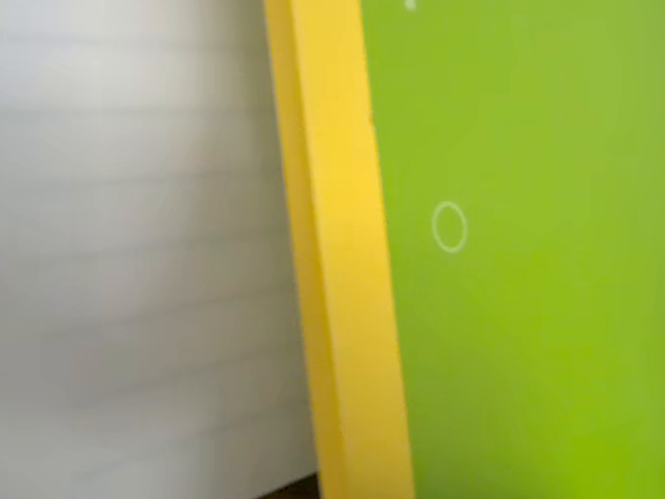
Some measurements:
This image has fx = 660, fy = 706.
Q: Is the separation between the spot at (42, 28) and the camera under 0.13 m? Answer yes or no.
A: Yes.
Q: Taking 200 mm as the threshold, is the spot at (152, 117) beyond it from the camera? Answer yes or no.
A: No.
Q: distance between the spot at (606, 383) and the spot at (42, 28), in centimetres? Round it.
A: 10 cm.
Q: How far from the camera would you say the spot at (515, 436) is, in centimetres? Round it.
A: 10 cm.
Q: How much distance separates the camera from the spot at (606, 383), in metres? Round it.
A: 0.12 m.
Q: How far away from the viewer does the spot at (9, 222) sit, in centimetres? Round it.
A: 9 cm.
